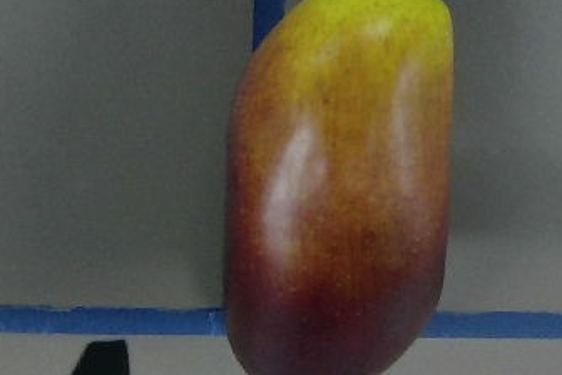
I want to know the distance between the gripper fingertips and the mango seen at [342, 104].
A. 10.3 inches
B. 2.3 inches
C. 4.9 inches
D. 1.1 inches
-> B
